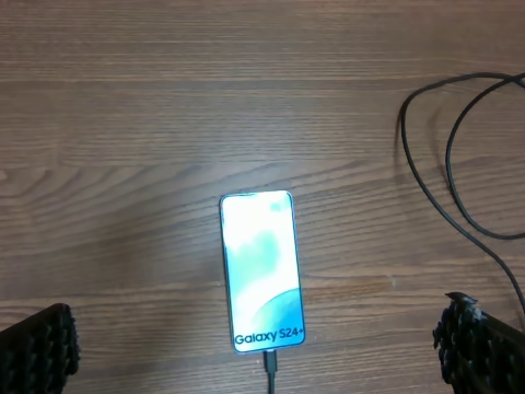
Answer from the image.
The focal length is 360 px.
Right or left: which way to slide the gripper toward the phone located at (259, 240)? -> Looks like right.
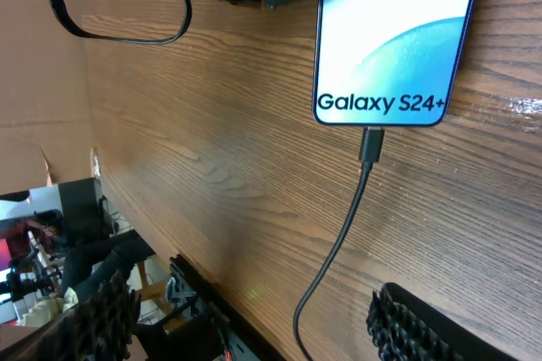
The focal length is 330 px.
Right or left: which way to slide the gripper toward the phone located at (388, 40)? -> Looks like right.
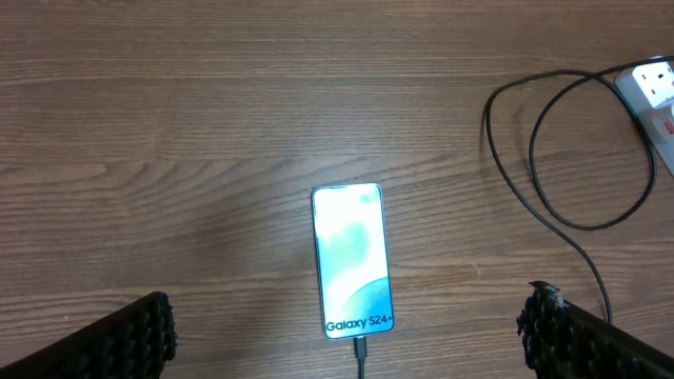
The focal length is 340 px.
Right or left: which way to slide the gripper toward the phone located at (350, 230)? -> Looks like right.
